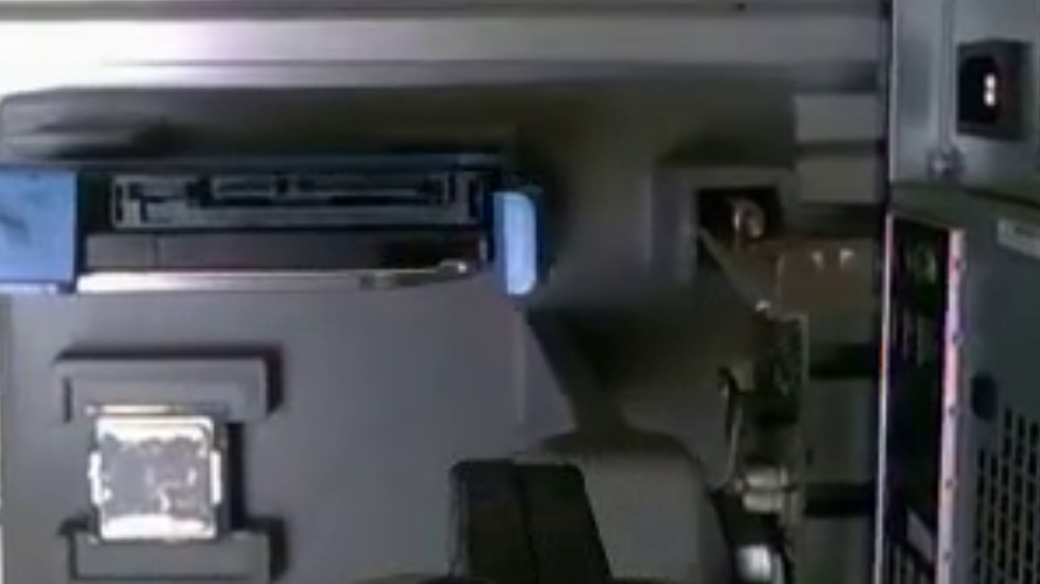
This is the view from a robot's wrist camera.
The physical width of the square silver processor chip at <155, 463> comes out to 3 cm.
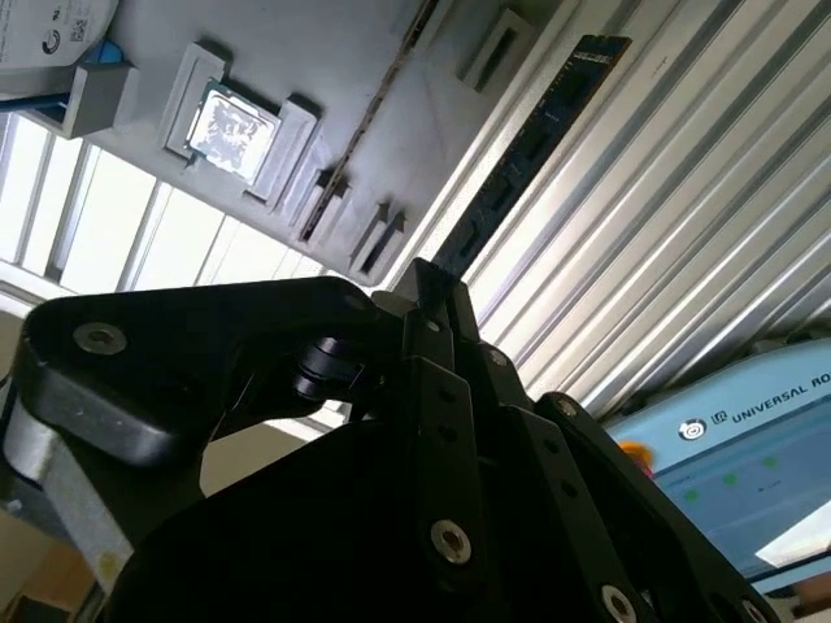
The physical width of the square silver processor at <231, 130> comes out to 4 cm.
